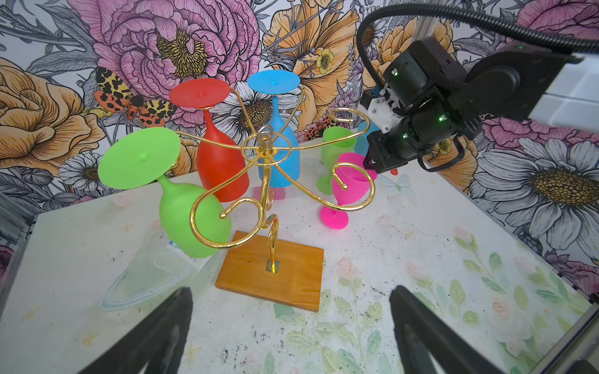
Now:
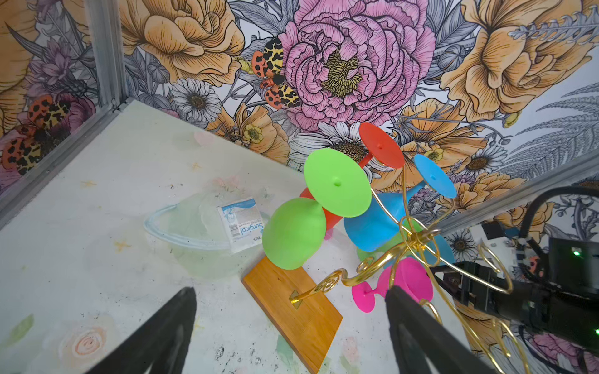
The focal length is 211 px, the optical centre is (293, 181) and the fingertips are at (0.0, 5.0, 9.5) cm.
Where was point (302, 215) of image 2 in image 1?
[168, 202]
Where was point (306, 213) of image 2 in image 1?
[169, 198]
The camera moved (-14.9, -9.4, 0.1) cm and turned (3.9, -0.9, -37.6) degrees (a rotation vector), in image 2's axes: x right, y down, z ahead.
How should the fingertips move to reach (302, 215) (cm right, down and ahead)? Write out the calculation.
Same point in image 1: (168, 202)
Lens distortion: small
Without the rotation = (168, 202) rotated by (-3.9, 0.9, 37.6) degrees = (181, 136)
Disparity in x = 181 - 302 = -121 px
Pixels from centre = 181 - 293 = -112 px
Depth = (focal length · move right - pixels from centre · move ahead) / disparity = (211 · (-14.9) - (-112) · 0.1) / (-121) = (-3143.9 - (-11.2)) / (-121) = -3132.7 / (-121) = 25.9 cm
Right of the camera ≈ 1.2 cm
Down from the camera ≈ 4.0 cm
Offset = (right, down, depth) - fingertips = (1.2, 4.0, 25.9) - (0.0, 5.0, 9.5) = (1.2, -1.0, 16.4) cm
Would the fingertips close on that exact spot? no
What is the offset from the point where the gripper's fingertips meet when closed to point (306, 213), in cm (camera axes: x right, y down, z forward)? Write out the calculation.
Same point in image 1: (169, 198)
Lens distortion: small
Without the rotation = (169, 198) rotated by (-3.9, 0.9, 37.6) degrees = (184, 134)
Disparity in x = 184 - 306 = -122 px
Pixels from centre = 184 - 293 = -109 px
Depth = (focal length · move right - pixels from centre · move ahead) / disparity = (211 · (-14.9) - (-109) · 0.1) / (-122) = (-3143.9 - (-10.9)) / (-122) = -3133 / (-122) = 25.7 cm
Right of the camera ≈ 1.6 cm
Down from the camera ≈ 3.7 cm
Offset = (right, down, depth) - fingertips = (1.6, 3.7, 25.7) - (0.0, 5.0, 9.5) = (1.6, -1.3, 16.2) cm
Would the fingertips close on that exact spot? no
